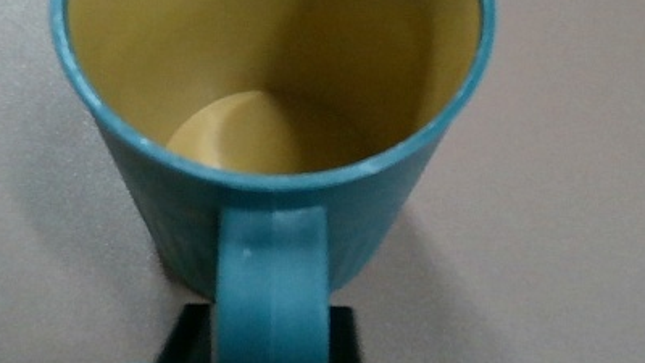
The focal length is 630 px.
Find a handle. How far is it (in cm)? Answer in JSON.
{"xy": [271, 275], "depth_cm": 9.7}
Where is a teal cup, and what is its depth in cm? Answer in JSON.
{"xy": [274, 8], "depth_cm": 17.5}
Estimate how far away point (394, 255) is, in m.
0.193
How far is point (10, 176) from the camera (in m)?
0.196
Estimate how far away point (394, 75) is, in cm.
16.7
